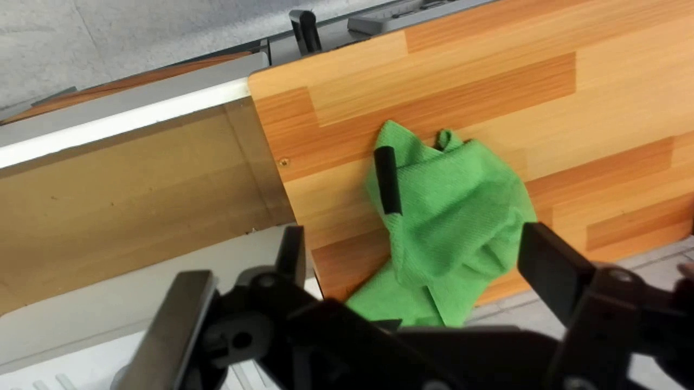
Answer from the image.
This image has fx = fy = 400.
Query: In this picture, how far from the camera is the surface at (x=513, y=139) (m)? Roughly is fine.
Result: 0.29
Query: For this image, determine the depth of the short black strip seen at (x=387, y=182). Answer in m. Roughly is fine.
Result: 0.23
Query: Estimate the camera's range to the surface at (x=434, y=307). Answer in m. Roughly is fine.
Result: 0.27
